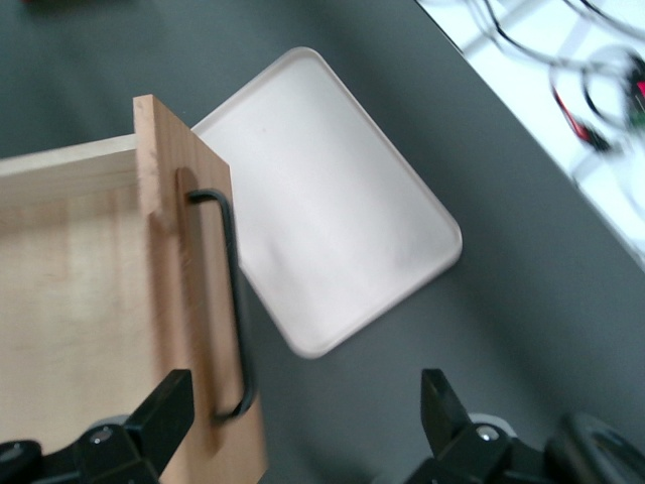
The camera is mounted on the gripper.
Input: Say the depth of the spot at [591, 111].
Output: About 51cm
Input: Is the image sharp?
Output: No, it's somewhat blurry
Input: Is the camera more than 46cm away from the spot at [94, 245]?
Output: No
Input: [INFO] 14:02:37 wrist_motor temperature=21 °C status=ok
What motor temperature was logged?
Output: The logged wrist motor temperature was 21 °C.
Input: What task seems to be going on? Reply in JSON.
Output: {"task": "opening or closing a drawer"}
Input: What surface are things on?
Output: They are on a plain dark grey surface.
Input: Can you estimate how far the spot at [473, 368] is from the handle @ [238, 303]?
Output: About 37cm
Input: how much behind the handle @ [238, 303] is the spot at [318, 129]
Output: About 32cm
